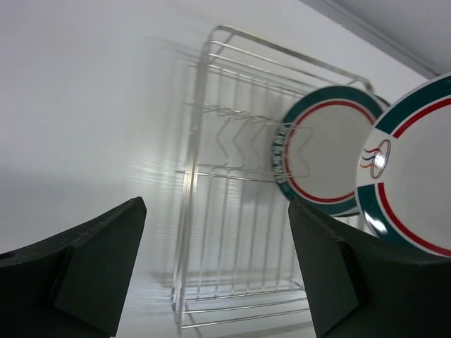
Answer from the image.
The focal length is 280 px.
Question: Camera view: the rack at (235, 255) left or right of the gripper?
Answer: right

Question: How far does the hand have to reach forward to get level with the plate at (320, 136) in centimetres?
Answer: 24.1

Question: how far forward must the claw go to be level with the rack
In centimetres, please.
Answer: 10.8

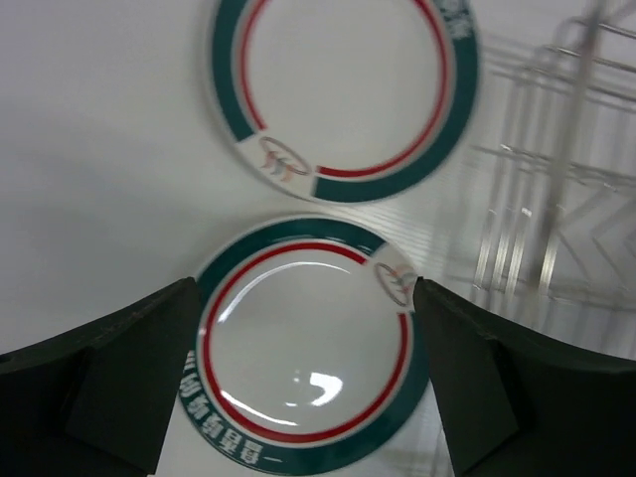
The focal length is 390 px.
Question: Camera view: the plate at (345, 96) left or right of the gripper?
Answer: right

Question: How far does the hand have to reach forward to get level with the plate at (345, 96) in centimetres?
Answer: 18.6

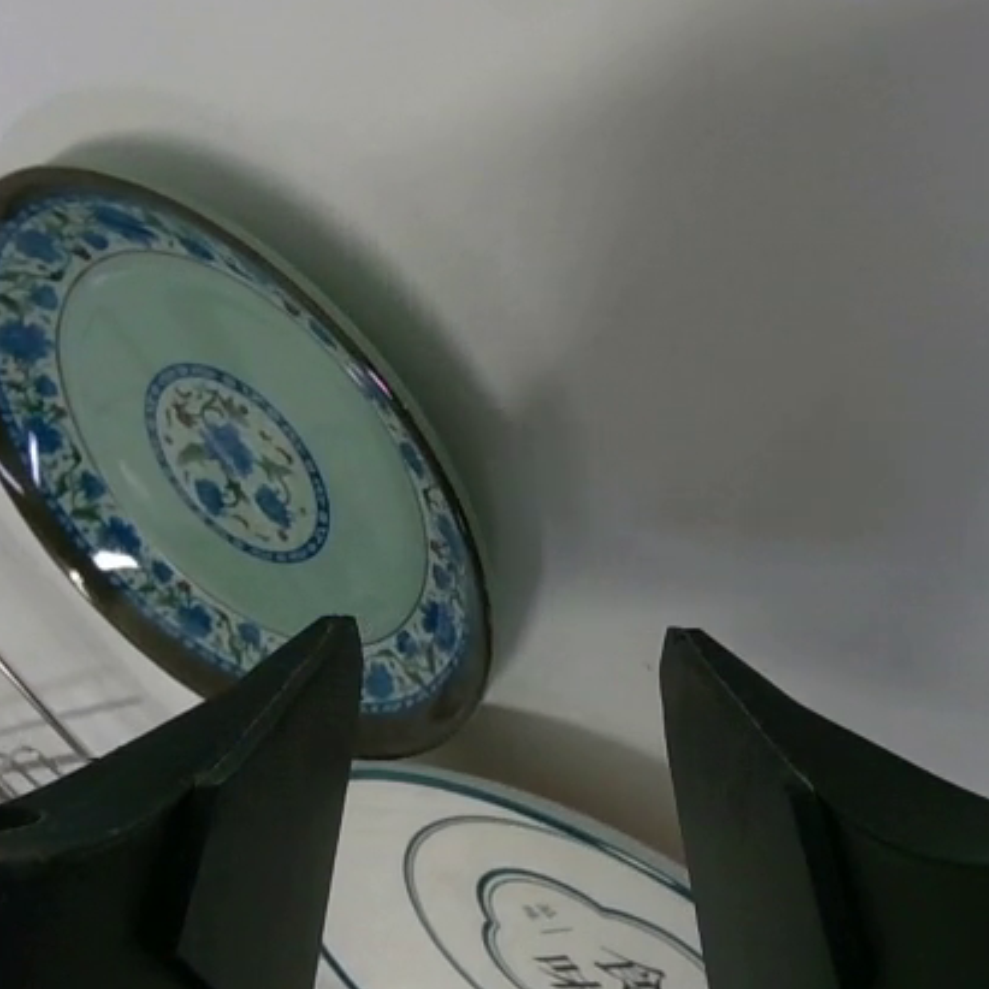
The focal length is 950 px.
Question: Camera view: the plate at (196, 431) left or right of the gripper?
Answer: left

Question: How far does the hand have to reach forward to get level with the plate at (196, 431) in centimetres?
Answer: 7.5

